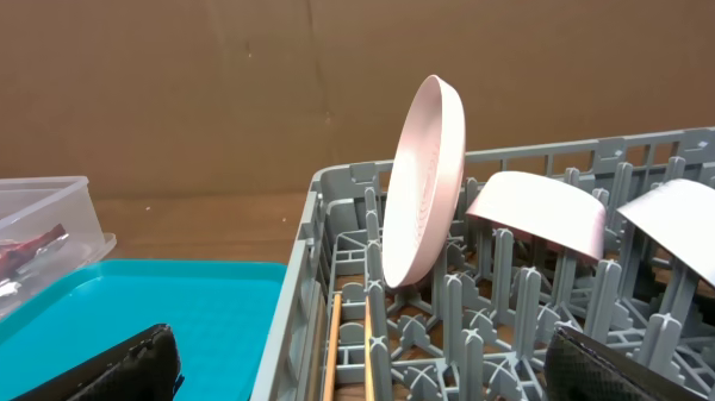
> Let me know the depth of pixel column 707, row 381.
10 inches
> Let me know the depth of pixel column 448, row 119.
11 inches
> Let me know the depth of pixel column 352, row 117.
23 inches
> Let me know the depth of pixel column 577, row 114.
22 inches
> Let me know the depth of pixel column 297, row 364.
9 inches
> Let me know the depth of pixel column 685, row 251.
9 inches
